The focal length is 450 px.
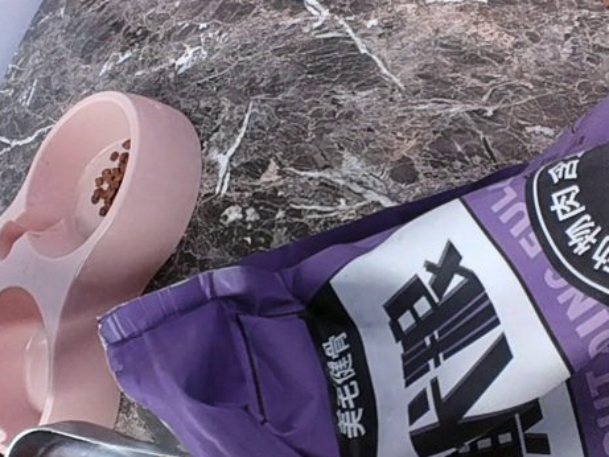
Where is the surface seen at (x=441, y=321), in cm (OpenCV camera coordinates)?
(3.2, 2.2, 10.1)

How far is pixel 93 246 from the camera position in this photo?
0.262 meters

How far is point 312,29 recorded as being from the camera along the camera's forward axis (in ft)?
1.007

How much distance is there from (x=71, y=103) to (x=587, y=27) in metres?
0.456

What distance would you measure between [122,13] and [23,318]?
32.9 cm

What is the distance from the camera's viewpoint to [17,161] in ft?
1.437

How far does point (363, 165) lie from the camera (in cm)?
25.8

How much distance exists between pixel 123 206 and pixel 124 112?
83mm

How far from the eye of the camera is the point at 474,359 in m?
0.092

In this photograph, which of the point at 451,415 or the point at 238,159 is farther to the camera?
the point at 238,159

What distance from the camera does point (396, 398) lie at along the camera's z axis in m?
0.099

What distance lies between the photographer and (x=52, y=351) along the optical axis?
25.4cm

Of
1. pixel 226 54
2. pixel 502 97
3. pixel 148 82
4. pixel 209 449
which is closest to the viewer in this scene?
pixel 209 449

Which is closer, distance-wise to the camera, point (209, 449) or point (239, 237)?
point (209, 449)

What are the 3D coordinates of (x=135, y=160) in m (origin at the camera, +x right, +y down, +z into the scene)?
(-0.105, -0.043, 0.268)

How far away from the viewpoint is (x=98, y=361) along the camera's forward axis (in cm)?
27.6

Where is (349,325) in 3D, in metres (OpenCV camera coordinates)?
(0.012, 0.026, 0.117)

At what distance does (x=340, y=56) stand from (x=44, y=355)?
1.083ft

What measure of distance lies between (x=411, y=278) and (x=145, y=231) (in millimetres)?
212

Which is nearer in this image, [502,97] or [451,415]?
[451,415]

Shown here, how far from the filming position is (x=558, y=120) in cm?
21.7

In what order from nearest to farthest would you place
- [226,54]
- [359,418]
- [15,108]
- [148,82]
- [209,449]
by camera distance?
[209,449]
[359,418]
[226,54]
[148,82]
[15,108]

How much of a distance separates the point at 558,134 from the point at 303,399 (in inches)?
7.96
